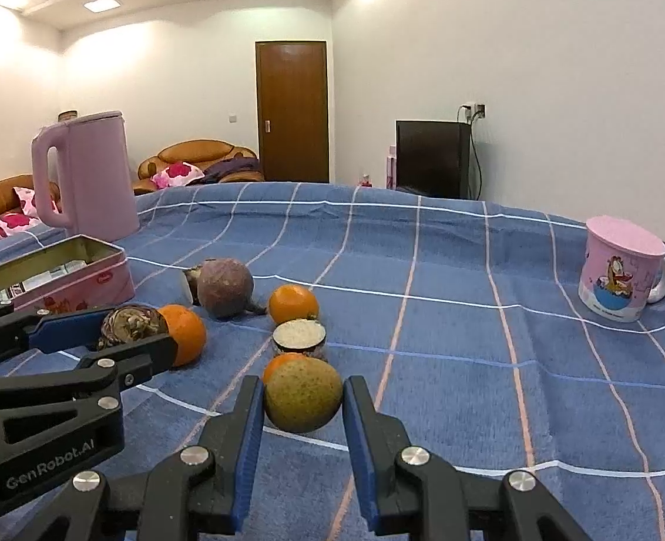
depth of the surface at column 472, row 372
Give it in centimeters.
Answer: Approximately 22 cm
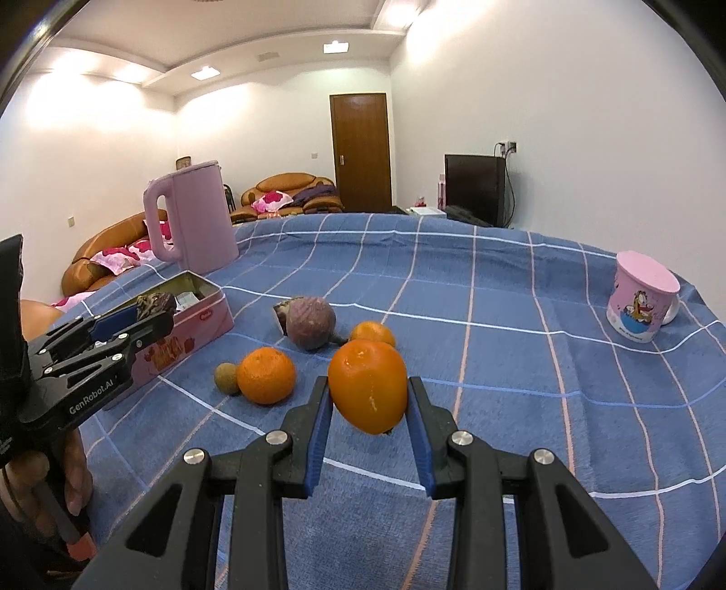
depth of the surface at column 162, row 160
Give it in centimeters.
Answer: Approximately 290 cm
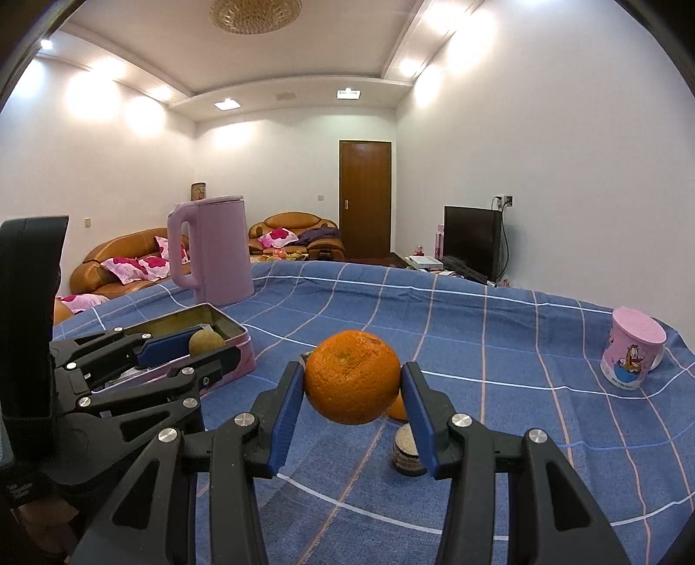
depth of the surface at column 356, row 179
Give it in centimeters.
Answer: Approximately 417 cm
